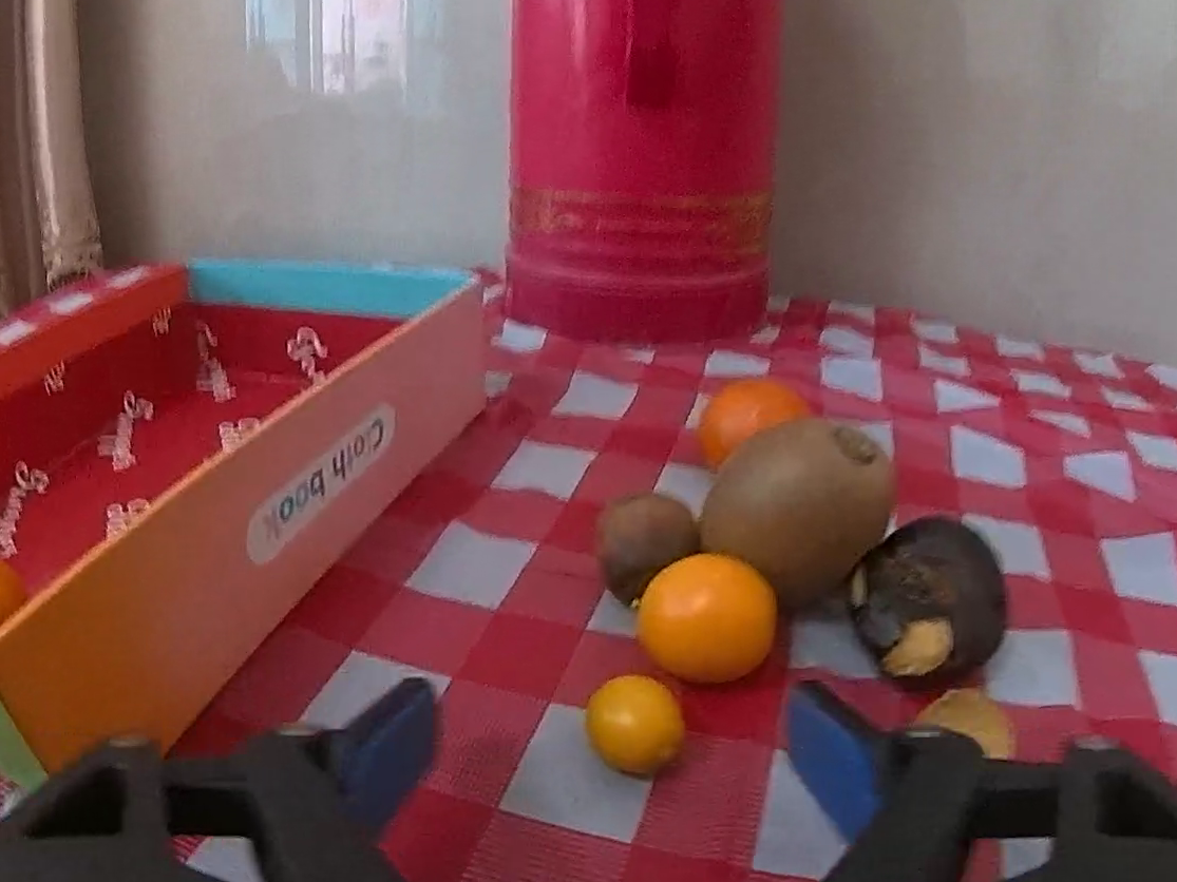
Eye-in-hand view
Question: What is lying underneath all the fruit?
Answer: A red and white checked cloth is underneath the fruit.

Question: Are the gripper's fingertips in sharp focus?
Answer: No, they look blurry at the bottom of the picture.

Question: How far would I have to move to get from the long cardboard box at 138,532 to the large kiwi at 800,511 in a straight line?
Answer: about 5.9 inches

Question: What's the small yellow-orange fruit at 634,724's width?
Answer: about 0.8 inches

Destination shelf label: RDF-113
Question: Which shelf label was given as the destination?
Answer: RDF-113

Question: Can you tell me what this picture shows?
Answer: A gripper reaches toward a group of orange, brown and dark round items on a checked tablecloth, with an open colourful box on the left and a tall red container behind.

